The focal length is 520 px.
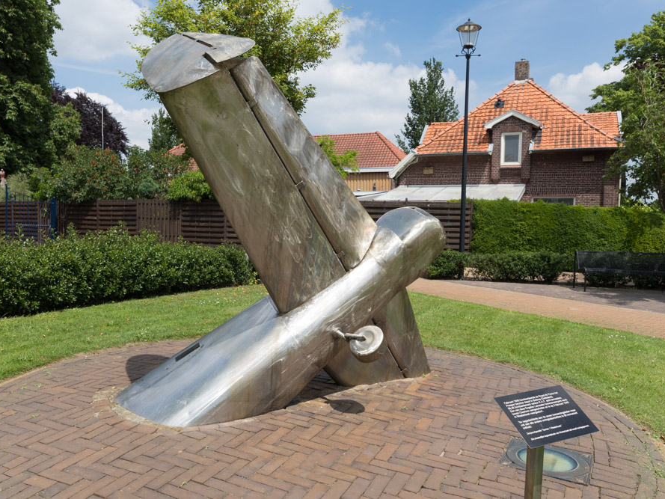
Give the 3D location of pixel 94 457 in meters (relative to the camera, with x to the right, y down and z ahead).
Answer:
(-1.66, 1.45, 3.58)

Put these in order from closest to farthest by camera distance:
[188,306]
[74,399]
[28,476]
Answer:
[28,476] → [74,399] → [188,306]

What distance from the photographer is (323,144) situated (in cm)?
2273

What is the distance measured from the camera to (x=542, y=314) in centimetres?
1028

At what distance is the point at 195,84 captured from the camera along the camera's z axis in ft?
11.6

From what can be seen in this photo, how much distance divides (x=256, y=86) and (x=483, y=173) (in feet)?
73.0

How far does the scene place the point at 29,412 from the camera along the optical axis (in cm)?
439

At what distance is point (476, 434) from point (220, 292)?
8.32m

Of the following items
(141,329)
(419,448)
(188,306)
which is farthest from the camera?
(188,306)

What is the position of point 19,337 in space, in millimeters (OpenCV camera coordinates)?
(-4339, 1211, 7087)

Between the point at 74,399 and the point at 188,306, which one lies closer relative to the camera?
the point at 74,399

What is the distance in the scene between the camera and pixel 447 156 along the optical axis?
24867mm

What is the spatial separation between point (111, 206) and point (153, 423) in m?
16.9

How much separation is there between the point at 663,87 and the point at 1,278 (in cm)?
1783

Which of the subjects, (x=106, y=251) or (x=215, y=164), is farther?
(x=106, y=251)

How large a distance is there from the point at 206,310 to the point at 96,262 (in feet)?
8.02

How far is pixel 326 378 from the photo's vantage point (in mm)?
5606

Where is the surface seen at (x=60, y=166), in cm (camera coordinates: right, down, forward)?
(-1076, -328, 2027)

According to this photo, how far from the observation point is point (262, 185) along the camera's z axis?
3.97 m

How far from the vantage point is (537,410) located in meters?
2.82

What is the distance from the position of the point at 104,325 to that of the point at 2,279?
193 cm

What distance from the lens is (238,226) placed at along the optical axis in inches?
159

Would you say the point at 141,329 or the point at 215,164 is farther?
the point at 141,329
